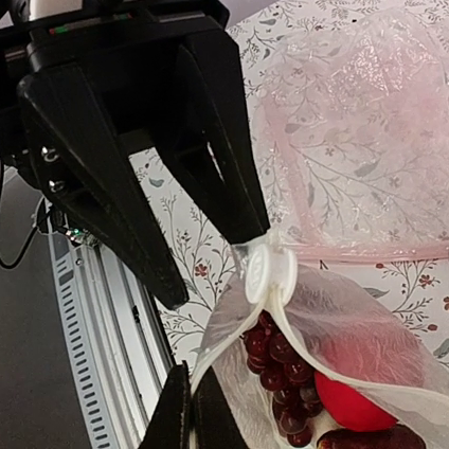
In gripper coordinates, how is the fruit at (348, 407) offset from the fingertips, in inches? -> right 3.7 in / down 4.0 in / forward 1.6 in
